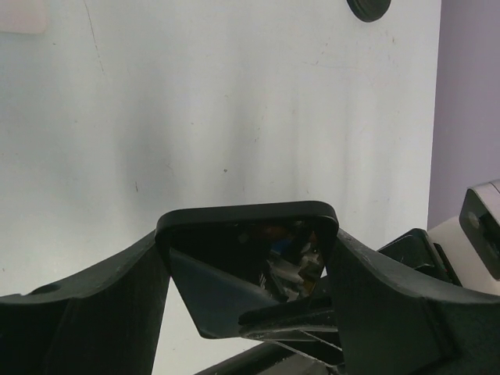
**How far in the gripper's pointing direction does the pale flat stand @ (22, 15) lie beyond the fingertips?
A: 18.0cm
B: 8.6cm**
A

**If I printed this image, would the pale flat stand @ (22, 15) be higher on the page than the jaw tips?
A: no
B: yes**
B

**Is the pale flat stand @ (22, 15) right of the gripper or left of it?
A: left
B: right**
A

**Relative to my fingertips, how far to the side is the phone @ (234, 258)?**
0.7cm to the left

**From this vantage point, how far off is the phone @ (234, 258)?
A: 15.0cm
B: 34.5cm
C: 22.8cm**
A

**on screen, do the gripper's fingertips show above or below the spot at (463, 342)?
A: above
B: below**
A

